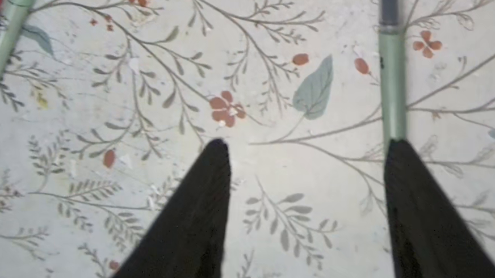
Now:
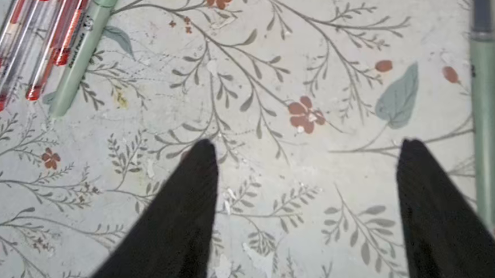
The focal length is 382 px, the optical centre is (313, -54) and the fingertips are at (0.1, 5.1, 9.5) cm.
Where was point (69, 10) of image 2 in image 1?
out of view
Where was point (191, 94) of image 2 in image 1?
[113, 92]
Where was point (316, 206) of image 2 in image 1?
[238, 197]
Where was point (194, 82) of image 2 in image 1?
[117, 80]
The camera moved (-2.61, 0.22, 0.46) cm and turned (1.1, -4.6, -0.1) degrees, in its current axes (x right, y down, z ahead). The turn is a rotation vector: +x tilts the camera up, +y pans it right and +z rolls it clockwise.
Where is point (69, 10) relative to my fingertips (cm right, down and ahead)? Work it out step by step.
Same point in image 1: out of view, so can't triangulate
Depth by eye ~ 23.2 cm
Right of the camera ~ -14.8 cm
Down from the camera ~ 3.6 cm
From the fingertips = (right, down, depth) - fingertips = (-14.8, 3.6, 23.2) - (0.1, 5.1, 9.5) = (-14.9, -1.5, 13.7) cm
Between the fingers? no
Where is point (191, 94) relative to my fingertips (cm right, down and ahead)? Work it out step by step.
Same point in image 1: (113, 92)
Lens distortion: small
With the camera's turn undone = (113, 92) rotated by (-1.1, 4.6, 0.1) degrees = (149, 94)
Disparity in x = 149 - 191 = -42 px
Pixels from centre = 149 - 313 = -164 px
Depth = (focal length * move right - pixels from centre * move ahead) / disparity = (382 * (-2.61) - (-164) * 0.46) / (-42) = (-997.02 - (-75.44)) / (-42) = -921.58 / (-42) = 21.9 cm
Right of the camera ~ -7.0 cm
Down from the camera ~ 8.0 cm
From the fingertips = (right, down, depth) - fingertips = (-7.0, 8.0, 21.9) - (0.1, 5.1, 9.5) = (-7.1, 2.9, 12.4) cm
Between the fingers? no
